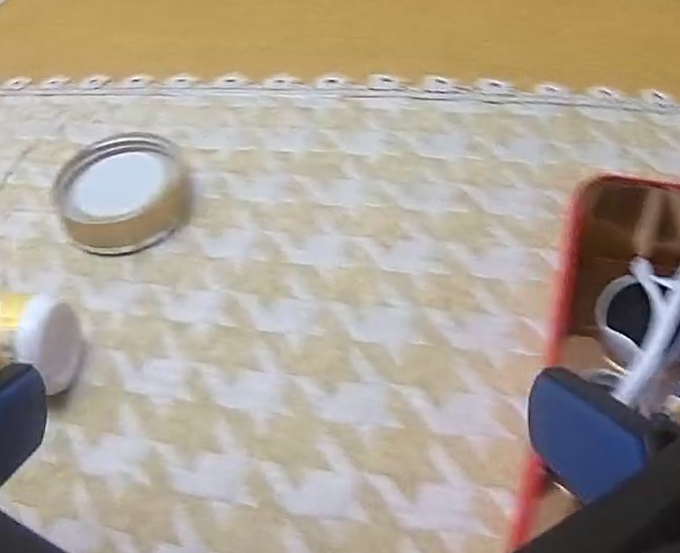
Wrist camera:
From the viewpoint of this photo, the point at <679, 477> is 0.08 m away.
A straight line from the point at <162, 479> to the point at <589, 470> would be 0.22 m long.
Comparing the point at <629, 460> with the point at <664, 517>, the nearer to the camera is the point at <664, 517>.
